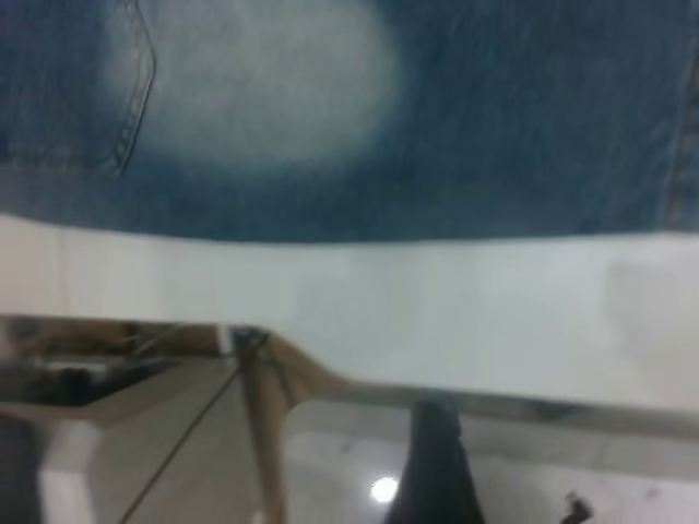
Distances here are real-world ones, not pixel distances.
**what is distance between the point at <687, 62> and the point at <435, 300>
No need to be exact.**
Approximately 13 centimetres.

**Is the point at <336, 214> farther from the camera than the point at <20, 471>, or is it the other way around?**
The point at <20, 471>.

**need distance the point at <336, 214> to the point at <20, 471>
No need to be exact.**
Approximately 95 centimetres.

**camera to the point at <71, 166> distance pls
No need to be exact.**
Approximately 37 centimetres.

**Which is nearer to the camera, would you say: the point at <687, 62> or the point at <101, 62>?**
The point at <687, 62>.

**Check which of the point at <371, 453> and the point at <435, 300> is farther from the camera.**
The point at <371, 453>.

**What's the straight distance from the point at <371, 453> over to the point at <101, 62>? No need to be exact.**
Approximately 45 centimetres.

